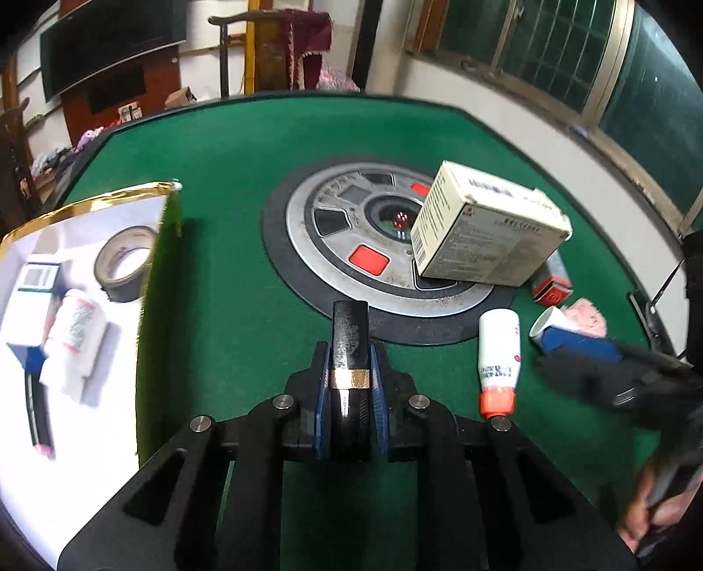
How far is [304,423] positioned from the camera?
2.81 inches

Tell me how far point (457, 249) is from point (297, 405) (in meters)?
0.126

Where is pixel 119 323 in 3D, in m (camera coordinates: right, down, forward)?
(-0.137, 0.022, 0.119)

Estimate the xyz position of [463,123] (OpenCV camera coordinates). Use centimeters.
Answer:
(25.2, -36.1, 47.6)

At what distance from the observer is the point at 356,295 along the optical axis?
0.538 feet

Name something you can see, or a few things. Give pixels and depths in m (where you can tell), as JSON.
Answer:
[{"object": "tape roll", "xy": [125, 264], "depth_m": 0.141}, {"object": "gold band", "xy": [350, 378]}, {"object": "open box", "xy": [84, 308]}]

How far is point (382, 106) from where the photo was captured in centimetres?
43.5

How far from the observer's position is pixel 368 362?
0.111 meters

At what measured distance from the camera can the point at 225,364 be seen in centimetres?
12.8

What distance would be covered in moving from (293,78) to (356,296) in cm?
105.7

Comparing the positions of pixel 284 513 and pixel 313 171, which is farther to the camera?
pixel 313 171

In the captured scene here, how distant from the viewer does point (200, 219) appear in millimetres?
188

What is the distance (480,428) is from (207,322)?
14.3 centimetres

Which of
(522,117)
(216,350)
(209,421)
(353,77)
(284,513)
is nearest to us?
(209,421)

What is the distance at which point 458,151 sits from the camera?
34.8cm

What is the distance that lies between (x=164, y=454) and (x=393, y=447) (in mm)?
64

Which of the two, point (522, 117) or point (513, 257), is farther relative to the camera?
point (522, 117)

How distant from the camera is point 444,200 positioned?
0.143m
